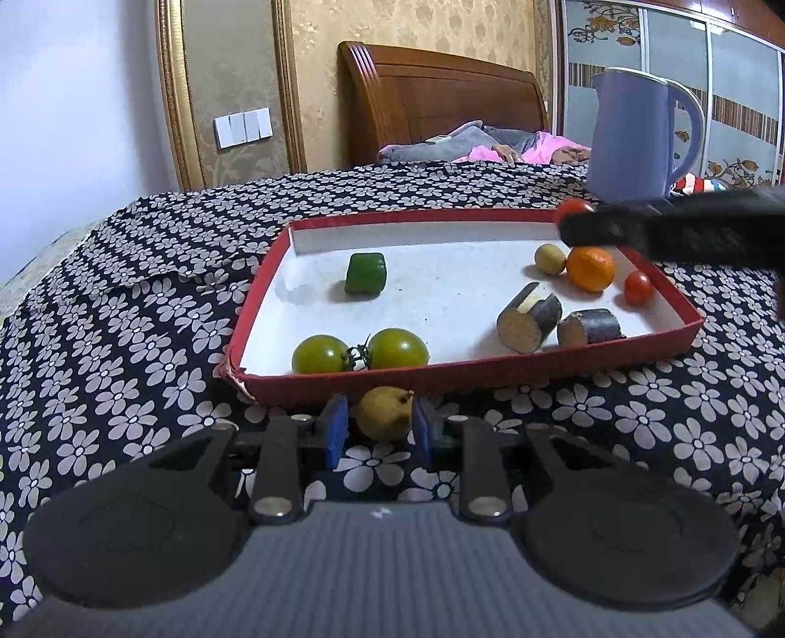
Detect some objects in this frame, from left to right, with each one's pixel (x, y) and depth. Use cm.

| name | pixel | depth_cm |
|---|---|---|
| white light switch | [223, 133] | 83.5 |
| white light switch | [237, 124] | 85.1 |
| white light switch | [252, 131] | 89.6 |
| white light switch | [264, 122] | 91.3 |
| green tomato | [318, 354] | 19.2 |
| dark green vegetable piece | [366, 274] | 27.1 |
| small yellow-green fruit | [383, 413] | 16.3 |
| green tomato | [389, 348] | 19.5 |
| wooden headboard | [402, 95] | 119.2 |
| red white tray | [452, 273] | 30.3 |
| dark purple sugarcane piece | [528, 320] | 20.6 |
| small yellow-green fruit | [549, 258] | 28.3 |
| dark purple sugarcane piece | [588, 326] | 19.1 |
| blue-grey plastic kettle | [632, 158] | 43.0 |

